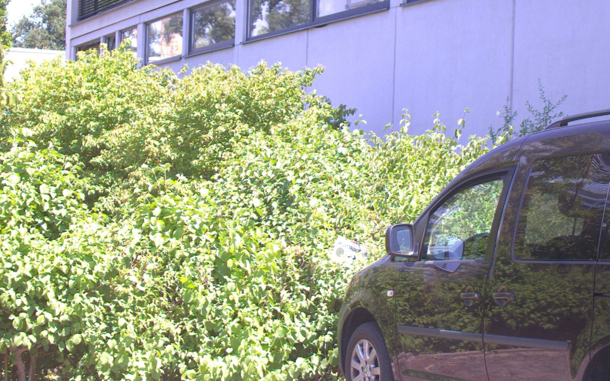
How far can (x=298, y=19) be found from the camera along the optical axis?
23.7m

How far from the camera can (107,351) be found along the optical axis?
29.1ft

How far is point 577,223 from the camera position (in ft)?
21.8

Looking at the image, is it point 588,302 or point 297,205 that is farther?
point 297,205

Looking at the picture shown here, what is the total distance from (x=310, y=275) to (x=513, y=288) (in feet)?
9.33

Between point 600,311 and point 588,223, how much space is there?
0.45 m

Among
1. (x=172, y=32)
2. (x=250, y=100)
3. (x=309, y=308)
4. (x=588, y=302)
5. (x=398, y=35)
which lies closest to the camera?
(x=588, y=302)

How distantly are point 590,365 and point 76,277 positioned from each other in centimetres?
362

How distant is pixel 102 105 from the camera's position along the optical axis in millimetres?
21604

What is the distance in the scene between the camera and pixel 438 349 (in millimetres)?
7944

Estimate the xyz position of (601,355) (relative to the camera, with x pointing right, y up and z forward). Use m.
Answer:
(1.39, -0.77, 6.34)

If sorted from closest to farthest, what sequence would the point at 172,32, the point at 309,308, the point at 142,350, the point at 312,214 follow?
the point at 142,350, the point at 309,308, the point at 312,214, the point at 172,32

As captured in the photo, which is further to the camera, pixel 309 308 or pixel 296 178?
pixel 296 178

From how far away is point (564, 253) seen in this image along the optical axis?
6.88 meters

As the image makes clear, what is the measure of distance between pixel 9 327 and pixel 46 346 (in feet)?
0.94

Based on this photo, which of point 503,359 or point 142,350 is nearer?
point 503,359

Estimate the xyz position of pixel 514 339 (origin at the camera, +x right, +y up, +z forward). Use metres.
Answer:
(1.09, -0.77, 7.03)

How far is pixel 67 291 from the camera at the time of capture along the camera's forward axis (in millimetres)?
8618

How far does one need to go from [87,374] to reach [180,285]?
88 centimetres

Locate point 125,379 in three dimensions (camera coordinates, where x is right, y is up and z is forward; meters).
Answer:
(-1.19, -1.25, 8.95)

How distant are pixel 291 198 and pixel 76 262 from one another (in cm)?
427

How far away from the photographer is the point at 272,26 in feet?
77.3

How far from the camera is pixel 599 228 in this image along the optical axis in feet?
21.4
